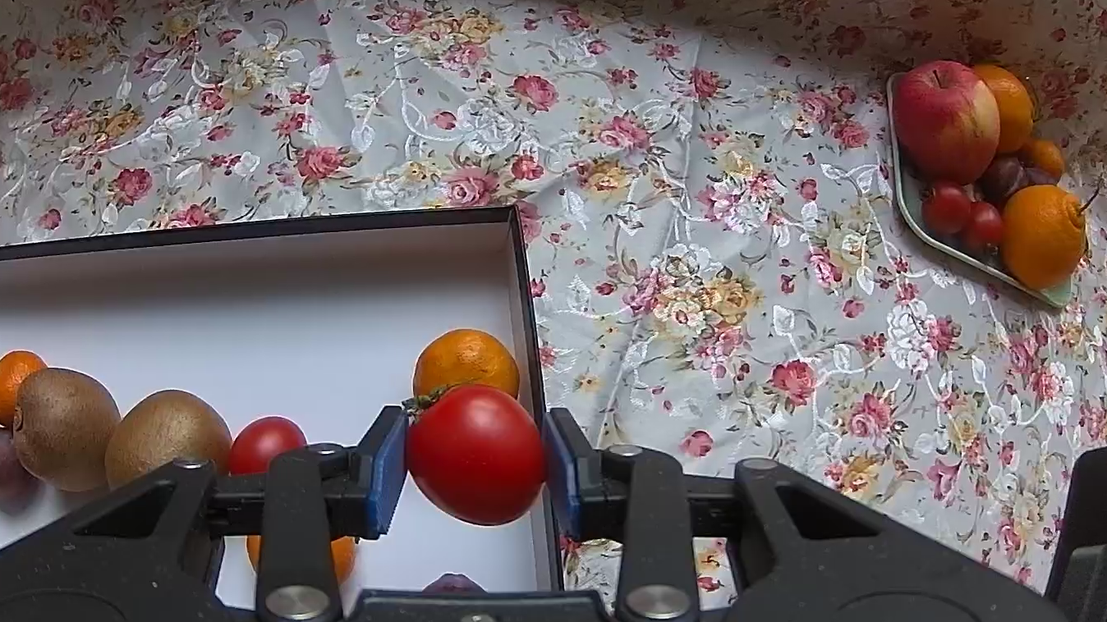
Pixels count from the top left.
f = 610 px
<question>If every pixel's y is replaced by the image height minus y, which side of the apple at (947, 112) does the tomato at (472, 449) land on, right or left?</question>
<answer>Left</answer>
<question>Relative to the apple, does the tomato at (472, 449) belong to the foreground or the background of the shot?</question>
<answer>The foreground</answer>
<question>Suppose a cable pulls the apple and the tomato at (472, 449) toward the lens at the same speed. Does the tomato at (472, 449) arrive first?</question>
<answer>Yes</answer>
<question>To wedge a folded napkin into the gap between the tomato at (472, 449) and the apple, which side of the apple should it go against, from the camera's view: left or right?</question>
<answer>Left</answer>
